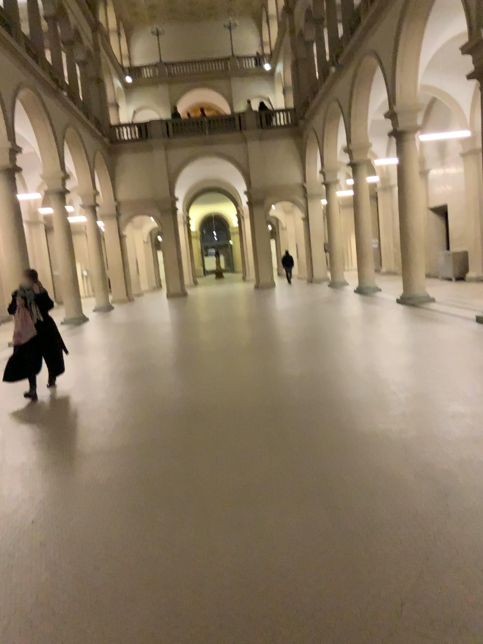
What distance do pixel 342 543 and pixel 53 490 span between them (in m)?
2.22

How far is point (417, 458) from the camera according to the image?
3932mm

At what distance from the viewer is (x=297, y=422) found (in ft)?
16.3

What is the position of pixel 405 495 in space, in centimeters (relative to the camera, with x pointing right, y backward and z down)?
(104, -337, 114)

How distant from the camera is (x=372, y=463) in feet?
12.8

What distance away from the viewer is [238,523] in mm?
3211

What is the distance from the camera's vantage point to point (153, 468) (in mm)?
4215

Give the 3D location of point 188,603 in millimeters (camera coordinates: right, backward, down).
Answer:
(-242, -2504, 1353)

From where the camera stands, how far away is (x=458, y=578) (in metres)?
2.51

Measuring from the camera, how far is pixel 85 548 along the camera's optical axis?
3.09 meters

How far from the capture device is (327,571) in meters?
2.66

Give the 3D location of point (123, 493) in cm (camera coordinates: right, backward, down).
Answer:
(-83, -380, 127)

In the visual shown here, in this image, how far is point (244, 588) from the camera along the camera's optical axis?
2574 millimetres

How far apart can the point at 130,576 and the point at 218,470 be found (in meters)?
1.34
